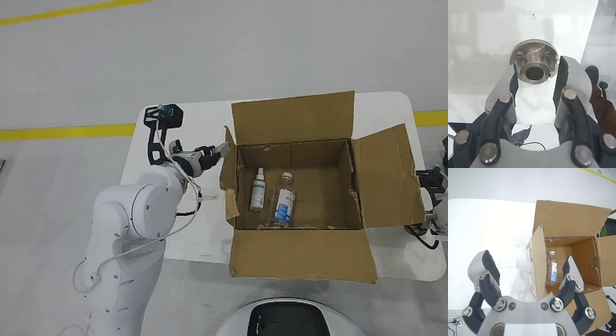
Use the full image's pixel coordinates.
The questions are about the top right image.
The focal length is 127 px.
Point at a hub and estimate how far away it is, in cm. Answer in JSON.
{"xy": [533, 62], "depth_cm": 12.2}
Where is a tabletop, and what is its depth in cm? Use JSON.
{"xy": [481, 12], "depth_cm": 11.4}
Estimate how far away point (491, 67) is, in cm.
15.1
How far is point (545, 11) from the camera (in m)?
0.113
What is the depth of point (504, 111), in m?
0.078
